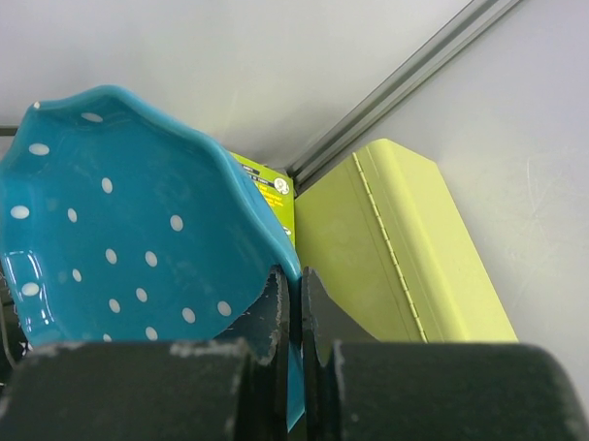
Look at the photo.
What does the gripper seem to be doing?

It seems to be gripping or holding a blue polka-dot dish by its rim.

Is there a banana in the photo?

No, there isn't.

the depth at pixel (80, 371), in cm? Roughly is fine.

I'd estimate 3 centimeters.

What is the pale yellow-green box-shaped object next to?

It is next to the blue dish with white dots.

